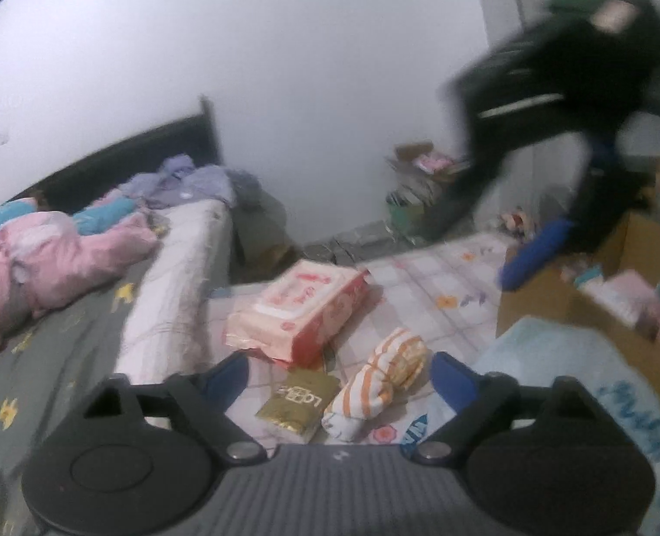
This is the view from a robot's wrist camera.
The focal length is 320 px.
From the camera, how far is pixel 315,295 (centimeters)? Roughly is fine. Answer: 40 centimeters
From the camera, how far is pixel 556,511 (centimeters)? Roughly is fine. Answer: 3 centimeters
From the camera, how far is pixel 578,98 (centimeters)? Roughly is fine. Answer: 8 centimeters
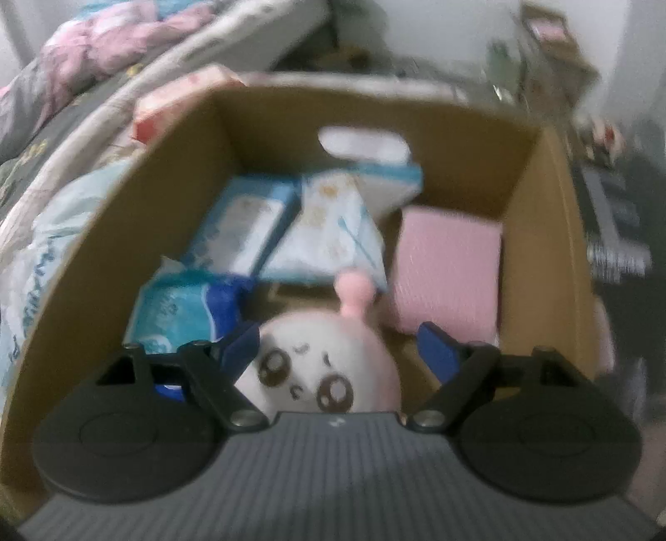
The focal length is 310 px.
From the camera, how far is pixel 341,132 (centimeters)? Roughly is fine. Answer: 23 centimeters
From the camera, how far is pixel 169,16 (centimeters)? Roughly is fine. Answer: 82 centimeters
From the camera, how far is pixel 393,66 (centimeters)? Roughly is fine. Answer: 145 centimeters
